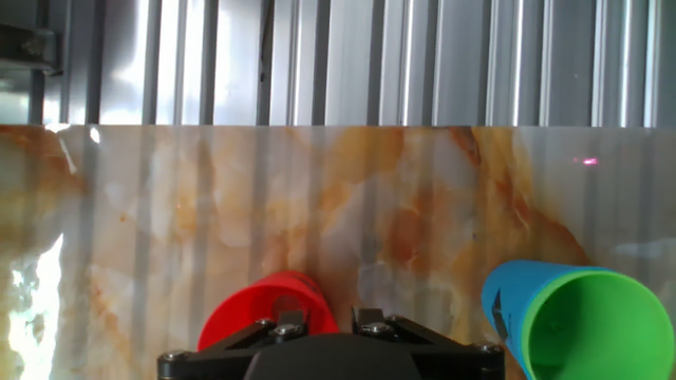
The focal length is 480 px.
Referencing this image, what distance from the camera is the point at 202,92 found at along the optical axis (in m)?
0.340

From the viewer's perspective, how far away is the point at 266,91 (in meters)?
0.341

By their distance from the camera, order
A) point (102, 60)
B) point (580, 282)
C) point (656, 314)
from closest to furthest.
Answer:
point (656, 314) → point (580, 282) → point (102, 60)

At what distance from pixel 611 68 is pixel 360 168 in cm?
19.5

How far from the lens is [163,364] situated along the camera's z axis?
0.383 feet

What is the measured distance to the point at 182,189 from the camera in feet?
1.109

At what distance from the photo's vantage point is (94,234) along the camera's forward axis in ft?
1.103

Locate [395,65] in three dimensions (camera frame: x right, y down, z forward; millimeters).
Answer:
(39, -86, 343)

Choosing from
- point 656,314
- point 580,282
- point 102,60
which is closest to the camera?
point 656,314

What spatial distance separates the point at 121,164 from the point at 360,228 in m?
0.174

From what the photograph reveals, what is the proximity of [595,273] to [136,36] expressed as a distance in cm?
32.6

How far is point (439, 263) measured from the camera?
342 mm

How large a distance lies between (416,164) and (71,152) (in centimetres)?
24.4

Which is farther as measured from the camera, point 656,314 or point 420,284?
point 420,284

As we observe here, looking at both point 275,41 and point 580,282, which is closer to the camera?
point 580,282

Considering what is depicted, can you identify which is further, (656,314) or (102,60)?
(102,60)

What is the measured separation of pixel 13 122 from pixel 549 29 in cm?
38.7

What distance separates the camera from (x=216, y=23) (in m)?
0.341

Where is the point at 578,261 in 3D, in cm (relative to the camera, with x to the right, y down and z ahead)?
(17.0, 5.4, 34.4)

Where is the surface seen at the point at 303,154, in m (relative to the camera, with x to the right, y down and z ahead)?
(-0.027, -0.022, 0.340)

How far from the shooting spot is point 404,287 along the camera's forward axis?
34.1 centimetres

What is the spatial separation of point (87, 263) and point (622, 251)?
0.380m

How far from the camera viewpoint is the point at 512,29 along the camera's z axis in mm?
346
